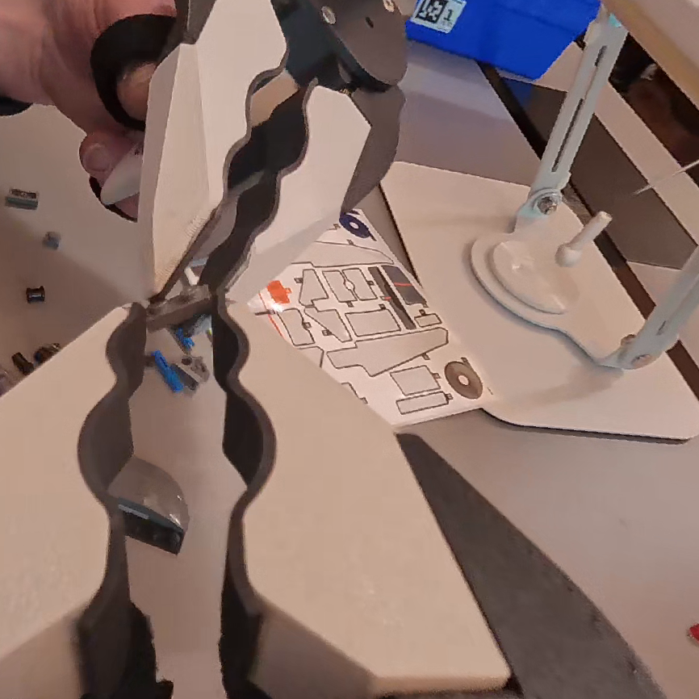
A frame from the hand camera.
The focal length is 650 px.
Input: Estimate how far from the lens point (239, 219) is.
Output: ~17.4 centimetres
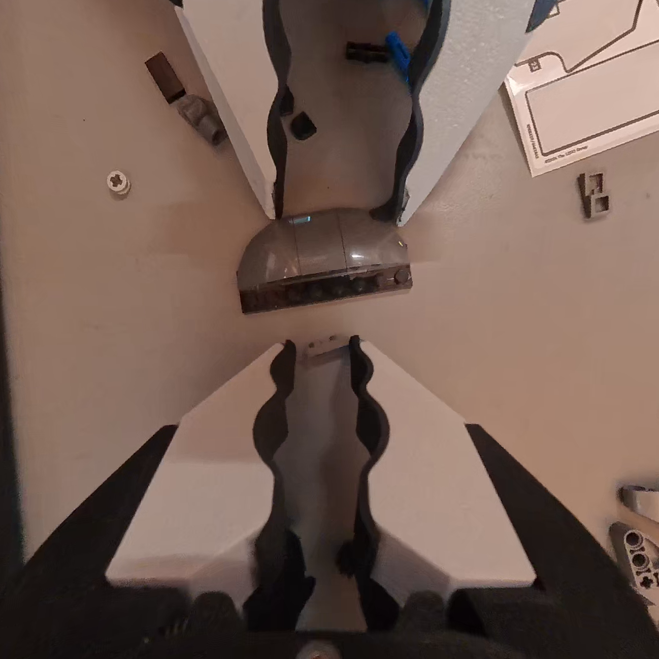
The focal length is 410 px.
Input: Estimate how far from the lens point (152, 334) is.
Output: ~15.8 centimetres
